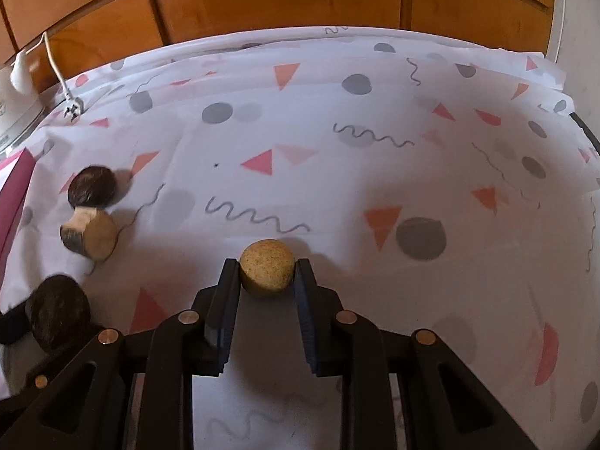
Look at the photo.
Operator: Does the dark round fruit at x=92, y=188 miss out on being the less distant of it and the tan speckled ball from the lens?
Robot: yes
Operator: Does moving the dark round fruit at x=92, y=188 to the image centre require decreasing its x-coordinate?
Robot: no
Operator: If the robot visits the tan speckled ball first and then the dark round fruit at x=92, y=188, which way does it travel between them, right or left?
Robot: left
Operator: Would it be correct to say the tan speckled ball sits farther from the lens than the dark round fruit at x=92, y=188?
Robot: no
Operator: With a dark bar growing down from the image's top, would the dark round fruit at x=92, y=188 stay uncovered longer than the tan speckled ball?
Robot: no
